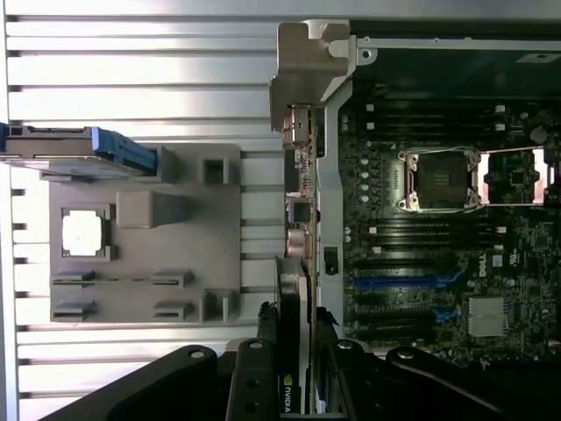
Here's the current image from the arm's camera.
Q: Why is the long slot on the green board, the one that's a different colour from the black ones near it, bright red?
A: It isn't red, that slot is blue.
Q: From where this photo was taken, how far away is the surface at (258, 94)? Measure in mm. Number only.
A: 404
Q: How far back from the lens is the surface at (71, 183)? Measure in mm. Number only.
A: 390
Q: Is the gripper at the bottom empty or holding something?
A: Holding something
Q: Please report the distance between the lens and the motherboard at (422, 174). Measure in mm. Number only.
A: 393
Q: How far into the scene is the surface at (536, 123), counting from the camera? Measure in mm. Number only.
A: 399
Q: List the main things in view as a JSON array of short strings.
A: ["motherboard", "graphics card", "metal bracket", "grey fixture tray", "processor", "drive caddy", "black gripper", "ribbed metal surface"]
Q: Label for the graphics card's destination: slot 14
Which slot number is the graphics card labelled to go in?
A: The graphics card is labelled for slot 14.
